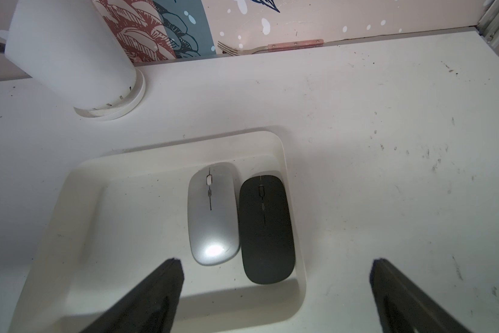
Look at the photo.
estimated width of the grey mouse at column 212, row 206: 2.2 inches
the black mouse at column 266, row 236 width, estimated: 2.3 inches
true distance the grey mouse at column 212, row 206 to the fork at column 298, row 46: 14.1 inches
